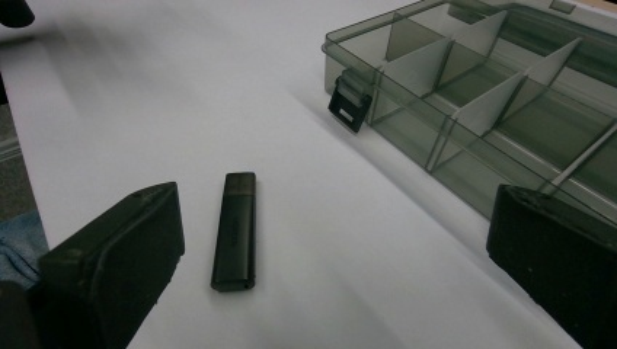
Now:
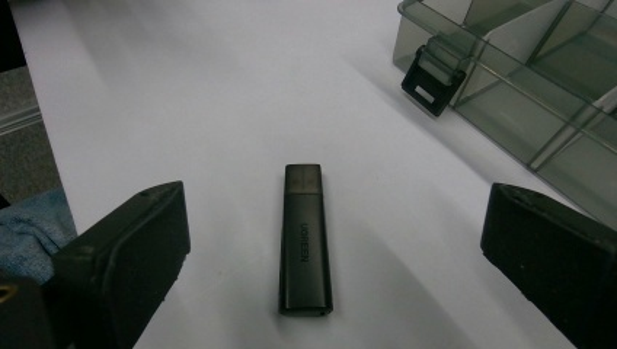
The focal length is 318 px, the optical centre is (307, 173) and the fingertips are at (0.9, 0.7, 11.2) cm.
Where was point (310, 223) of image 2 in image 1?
[241, 217]
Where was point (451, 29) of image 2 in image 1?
[357, 64]
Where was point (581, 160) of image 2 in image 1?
[462, 163]
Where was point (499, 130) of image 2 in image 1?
[403, 141]
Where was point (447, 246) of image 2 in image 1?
[356, 234]
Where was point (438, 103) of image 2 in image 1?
[355, 122]
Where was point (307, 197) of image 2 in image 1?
[241, 197]
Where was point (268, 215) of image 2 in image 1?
[210, 215]
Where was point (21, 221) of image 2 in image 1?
out of view
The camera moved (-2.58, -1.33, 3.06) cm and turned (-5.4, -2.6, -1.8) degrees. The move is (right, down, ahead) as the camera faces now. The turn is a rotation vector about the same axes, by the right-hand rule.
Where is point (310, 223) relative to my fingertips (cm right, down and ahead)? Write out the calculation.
Match in image 1: (241, 217)
Lens distortion: small
Corrected for the turn = (241, 217) rotated by (5.4, 2.6, 1.8) degrees = (256, 185)
Shift in x = 256 - 310 = -54 px
Pixels from centre = 256 - 307 = -51 px
Depth = (focal length * move right - pixels from centre * move ahead) / shift = (318 * (-2.58) - (-51) * 3.06) / (-54) = (-820.44 - (-156.06)) / (-54) = -664.38 / (-54) = 12.3 cm
Right of the camera = (x - centre x) * depth / focal length = (310 - 307) * 12.3 / 318 = 0.1 cm
Down from the camera = (y - centre y) * depth / focal length = (223 - 173) * 12.3 / 318 = 1.9 cm
Offset = (right, down, depth) - fingertips = (0.1, 1.9, 12.3) - (0.9, 0.7, 11.2) = (-0.8, 1.2, 1.1) cm
If I closed now, would that point be between the fingertips? maybe
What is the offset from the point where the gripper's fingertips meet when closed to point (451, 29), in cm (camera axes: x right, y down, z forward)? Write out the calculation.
Match in image 1: (357, 64)
Lens distortion: small
Corrected for the turn = (357, 64) rotated by (5.4, 2.6, 1.8) degrees = (378, 30)
Shift in x = 378 - 451 = -73 px
Pixels from centre = 378 - 307 = 71 px
Depth = (focal length * move right - pixels from centre * move ahead) / shift = (318 * (-2.58) - 71 * 3.06) / (-73) = (-820.44 - 217.26) / (-73) = -1037.7 / (-73) = 14.2 cm
Right of the camera = (x - centre x) * depth / focal length = (451 - 307) * 14.2 / 318 = 6.4 cm
Down from the camera = (y - centre y) * depth / focal length = (29 - 173) * 14.2 / 318 = -6.4 cm
Offset = (right, down, depth) - fingertips = (6.4, -6.4, 14.2) - (0.9, 0.7, 11.2) = (5.5, -7.1, 3.0) cm
If I closed now, would that point be between the fingertips? no
